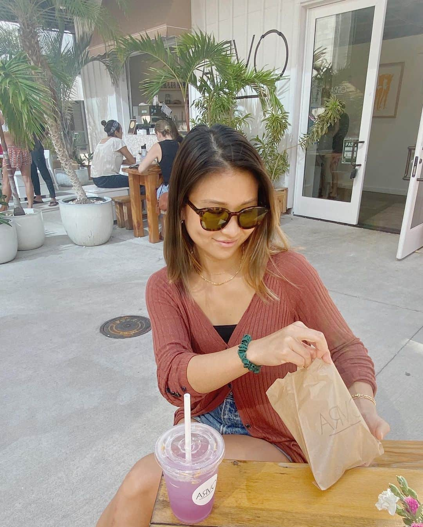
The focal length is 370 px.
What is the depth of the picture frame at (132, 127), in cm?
776.2
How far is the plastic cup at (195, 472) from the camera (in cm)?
68.7
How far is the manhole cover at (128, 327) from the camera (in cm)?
267.8
